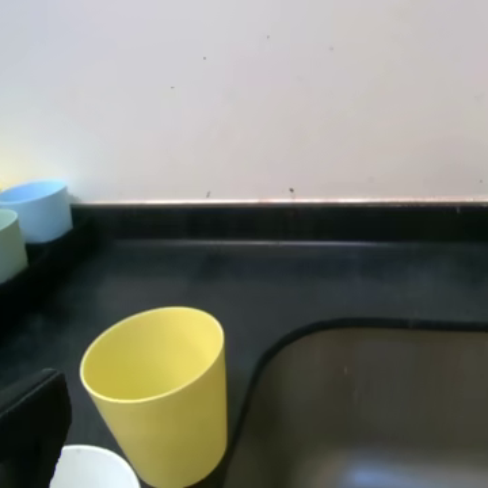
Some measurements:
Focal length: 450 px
If the end effector travels 20 cm straight along where it's pointed, does it stop short of the yellow cup at 152,372?
=> no
Please say if the yellow cup at 152,372 is on the left or right of the tool.
=> left
